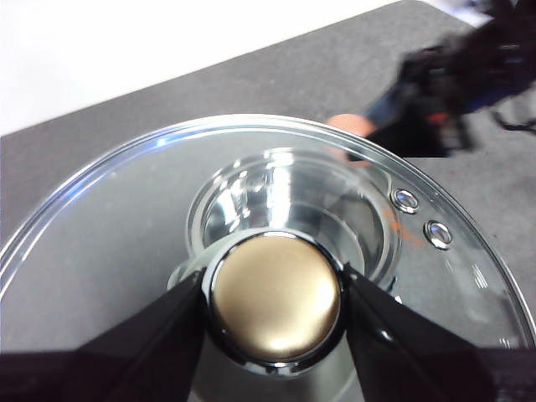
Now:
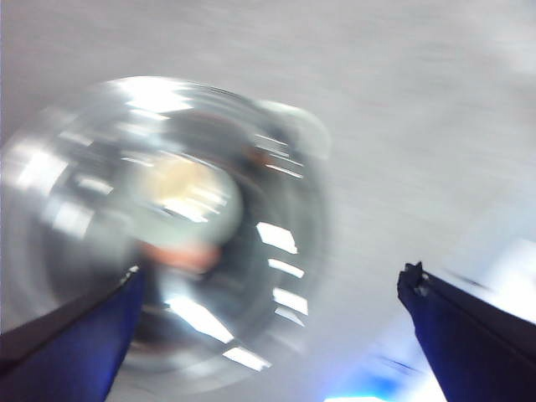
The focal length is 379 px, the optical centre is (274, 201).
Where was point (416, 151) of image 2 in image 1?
[505, 215]
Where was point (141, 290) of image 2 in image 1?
moved
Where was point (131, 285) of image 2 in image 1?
on the gripper
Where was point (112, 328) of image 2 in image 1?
on the gripper
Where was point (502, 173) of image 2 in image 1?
out of view
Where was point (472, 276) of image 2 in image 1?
out of view
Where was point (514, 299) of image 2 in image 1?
out of view
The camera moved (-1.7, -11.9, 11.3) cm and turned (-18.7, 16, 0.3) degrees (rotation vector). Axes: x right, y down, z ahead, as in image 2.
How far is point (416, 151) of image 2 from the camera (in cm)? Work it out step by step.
Same point in image 1: (505, 215)
Lens distortion: small
Corrected for the turn = (505, 215) rotated by (18.7, -16, -0.3) degrees = (383, 92)
Parallax in y = 92 - 151 = -59 px
Pixels from centre = 92 - 201 = -109 px
Depth = (focal length * move down - pixels from centre * move ahead) / parallax = (379 * (-11.9) - (-109) * 11.3) / (-59) = (-4510.1 - (-1231.7)) / (-59) = -3278.4 / (-59) = 55.6 cm
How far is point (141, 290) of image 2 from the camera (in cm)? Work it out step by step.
Same point in image 1: it moved, so can't triangulate
Depth by eye: about 12.3 cm
